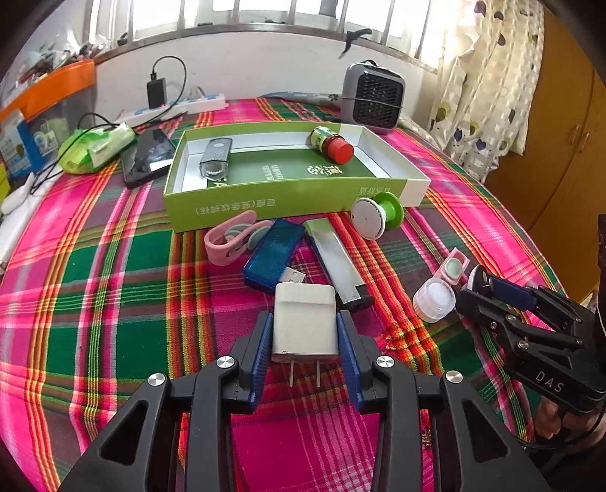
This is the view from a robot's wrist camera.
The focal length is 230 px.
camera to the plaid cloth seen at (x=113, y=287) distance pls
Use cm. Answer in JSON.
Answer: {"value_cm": 12.2}
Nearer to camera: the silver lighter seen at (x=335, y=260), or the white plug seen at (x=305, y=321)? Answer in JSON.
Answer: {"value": "white plug"}
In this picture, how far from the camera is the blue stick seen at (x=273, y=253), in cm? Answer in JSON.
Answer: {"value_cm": 14.0}
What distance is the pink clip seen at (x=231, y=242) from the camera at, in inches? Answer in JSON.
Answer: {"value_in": 5.4}
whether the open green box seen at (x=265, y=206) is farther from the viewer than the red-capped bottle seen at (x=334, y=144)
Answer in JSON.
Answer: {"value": false}
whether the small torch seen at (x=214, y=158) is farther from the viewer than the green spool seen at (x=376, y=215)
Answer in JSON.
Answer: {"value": true}
